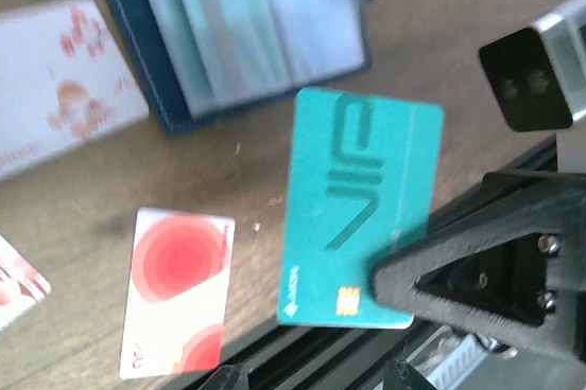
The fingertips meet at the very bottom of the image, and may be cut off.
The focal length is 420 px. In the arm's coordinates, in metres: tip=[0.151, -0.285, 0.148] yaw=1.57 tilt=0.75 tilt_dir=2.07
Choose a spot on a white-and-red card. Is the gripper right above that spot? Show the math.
White-and-red card: at (181, 256)
Where the gripper would land: (133, 286)
Gap right in the image ≈ 0.025 m
Gap up in the image ≈ 0.012 m
Image right, in the arm's axes = (cos(yaw), sin(yaw)) = (cos(1.57), sin(1.57)) = (0.001, 1.000)
Image up, in the arm's axes = (-sin(yaw), cos(yaw)) = (-1.000, 0.001)
Move = gap right × image right + gap up × image up = 0.025 × (0.001, 1.000) + 0.012 × (-1.000, 0.001) = (-0.012, 0.025) m
Target = tip + move = (0.151, -0.285) + (-0.012, 0.025) = (0.139, -0.260) m
Length of the move = √((-0.012)² + 0.025²) = 0.028 m
Lined up (within 0.02 m)? 0.028 ≥ 0.02, so no
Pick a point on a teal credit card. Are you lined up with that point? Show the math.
Teal credit card: at (365, 151)
Where the gripper would land: (133, 286)
Gap right in the image ≈ 0.053 m
Gap up in the image ≈ 0.059 m
Image right, in the arm's axes = (cos(yaw), sin(yaw)) = (cos(1.57), sin(1.57)) = (0.001, 1.000)
Image up, in the arm's axes = (-sin(yaw), cos(yaw)) = (-1.000, 0.001)
Move = gap right × image right + gap up × image up = 0.053 × (0.001, 1.000) + 0.059 × (-1.000, 0.001) = (-0.059, 0.053) m
Target = tip + move = (0.151, -0.285) + (-0.059, 0.053) = (0.092, -0.232) m
Length of the move = √((-0.059)² + 0.053²) = 0.079 m
Lined up (within 0.02 m)? 0.079 ≥ 0.02, so no
